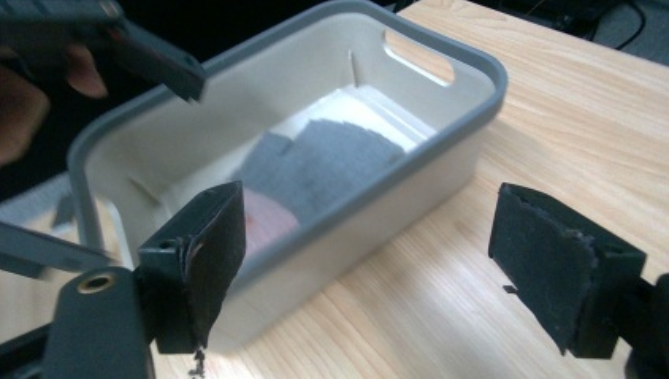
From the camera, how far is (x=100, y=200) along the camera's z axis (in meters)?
0.241

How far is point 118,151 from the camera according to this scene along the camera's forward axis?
0.275 meters

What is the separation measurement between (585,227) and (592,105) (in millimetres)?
292

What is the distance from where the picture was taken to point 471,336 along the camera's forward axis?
205 millimetres

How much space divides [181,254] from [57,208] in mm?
374

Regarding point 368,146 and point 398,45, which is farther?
point 398,45

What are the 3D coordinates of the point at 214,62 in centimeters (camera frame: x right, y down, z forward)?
(-10.0, -10.6, 28.5)

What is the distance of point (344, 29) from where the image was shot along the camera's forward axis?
31.9cm

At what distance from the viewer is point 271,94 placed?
32.8 cm

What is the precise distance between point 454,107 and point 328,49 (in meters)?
0.138

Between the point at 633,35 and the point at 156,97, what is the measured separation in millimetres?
1597

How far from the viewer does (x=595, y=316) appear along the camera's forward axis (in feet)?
0.215

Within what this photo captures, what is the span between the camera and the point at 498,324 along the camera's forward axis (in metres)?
0.206

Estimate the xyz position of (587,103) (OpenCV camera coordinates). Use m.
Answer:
(0.218, -0.074, 0.295)

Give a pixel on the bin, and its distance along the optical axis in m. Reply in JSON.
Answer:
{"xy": [443, 148], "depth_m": 0.191}

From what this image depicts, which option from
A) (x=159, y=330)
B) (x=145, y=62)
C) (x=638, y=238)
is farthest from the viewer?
(x=638, y=238)

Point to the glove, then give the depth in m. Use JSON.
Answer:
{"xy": [324, 168], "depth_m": 0.282}

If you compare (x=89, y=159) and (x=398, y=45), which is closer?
(x=89, y=159)

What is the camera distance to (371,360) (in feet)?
0.681
